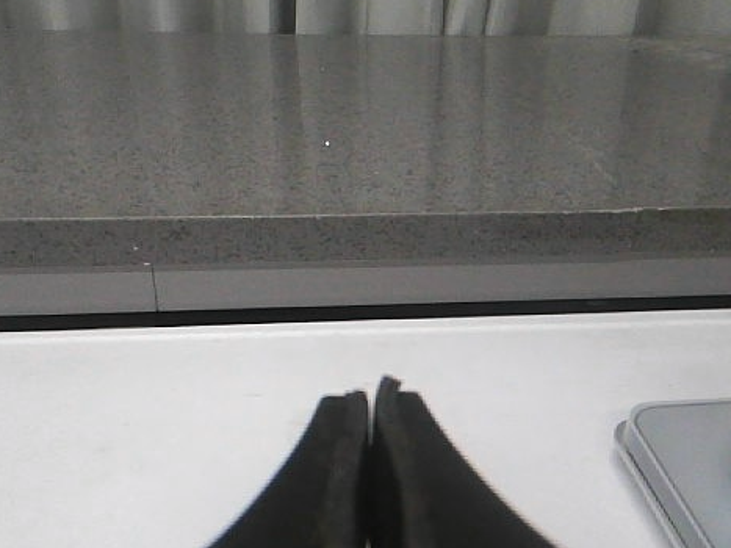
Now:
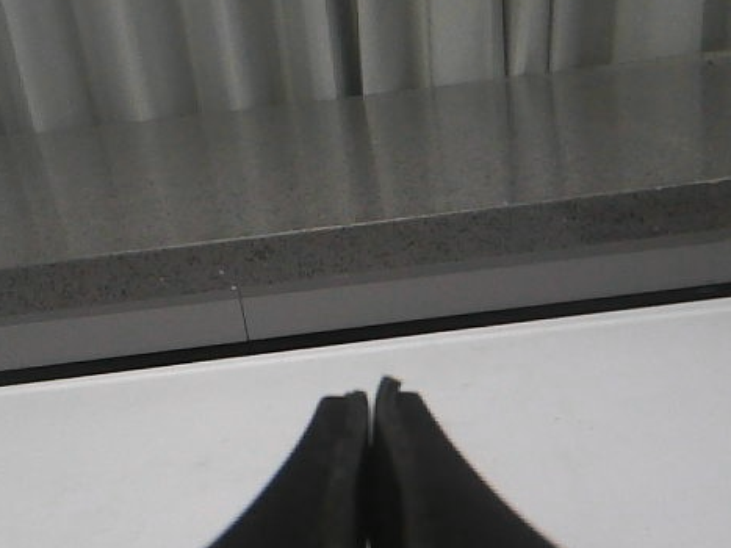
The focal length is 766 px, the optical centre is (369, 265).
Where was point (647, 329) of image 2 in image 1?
[537, 340]
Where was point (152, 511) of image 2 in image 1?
[50, 499]
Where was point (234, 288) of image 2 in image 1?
[146, 264]
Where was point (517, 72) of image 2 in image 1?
[453, 31]
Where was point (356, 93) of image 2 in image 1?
[289, 30]
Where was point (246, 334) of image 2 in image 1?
[154, 305]
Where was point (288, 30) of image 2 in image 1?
out of view
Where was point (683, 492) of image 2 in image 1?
[544, 519]
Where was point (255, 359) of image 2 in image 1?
[163, 333]
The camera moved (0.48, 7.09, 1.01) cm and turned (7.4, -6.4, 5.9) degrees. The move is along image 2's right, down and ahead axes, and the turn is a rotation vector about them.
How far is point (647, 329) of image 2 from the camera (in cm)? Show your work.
Same point in image 1: (537, 340)
Lens distortion: small
With the camera's turn undone = (537, 340) rotated by (-7.4, 6.4, -5.9) degrees = (646, 422)
Shift in y = 422 - 329 = 93 px
Pixels from centre = 422 - 265 = 157 px
Depth = (focal length * move down - pixels from centre * move ahead) / shift = (766 * 7.09 - 157 * 1.01) / 93 = (5430.94 - 158.57) / 93 = 5272.37 / 93 = 56.7 cm
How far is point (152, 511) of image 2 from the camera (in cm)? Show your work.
Same point in image 1: (50, 499)
Lens distortion: small
With the camera's turn undone = (50, 499) rotated by (-7.4, 6.4, -5.9) degrees = (164, 629)
Shift in y = 629 - 511 = 118 px
Pixels from centre = 629 - 265 = 364 px
Depth = (focal length * move down - pixels from centre * move ahead) / shift = (766 * 7.09 - 364 * 1.01) / 118 = (5430.94 - 367.64) / 118 = 5063.3 / 118 = 42.9 cm
